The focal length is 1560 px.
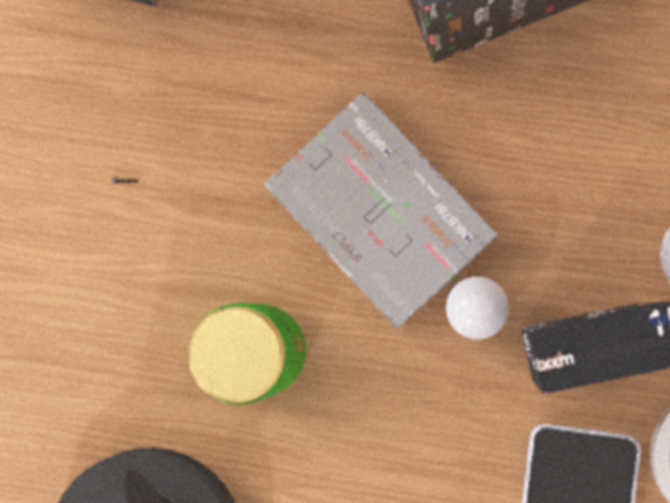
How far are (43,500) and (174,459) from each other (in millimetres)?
111

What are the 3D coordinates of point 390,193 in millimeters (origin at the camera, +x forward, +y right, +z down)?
(1085, 38, -40)

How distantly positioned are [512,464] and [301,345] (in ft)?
0.56

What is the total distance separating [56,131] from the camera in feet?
3.71

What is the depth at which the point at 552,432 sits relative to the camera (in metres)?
1.08

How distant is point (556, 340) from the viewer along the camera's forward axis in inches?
36.08

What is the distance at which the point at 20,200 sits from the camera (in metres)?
1.13

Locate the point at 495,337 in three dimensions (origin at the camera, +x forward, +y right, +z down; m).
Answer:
(1.097, 0.113, 0.060)

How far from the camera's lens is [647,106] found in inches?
43.07

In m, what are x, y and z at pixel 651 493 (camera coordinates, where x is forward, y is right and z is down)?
(1.084, 0.218, 0.167)

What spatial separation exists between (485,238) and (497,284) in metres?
0.03

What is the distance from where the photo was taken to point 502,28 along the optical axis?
1076mm

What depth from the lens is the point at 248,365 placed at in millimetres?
992

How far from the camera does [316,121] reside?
3.656 ft

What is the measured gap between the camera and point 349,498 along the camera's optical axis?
1.10 metres
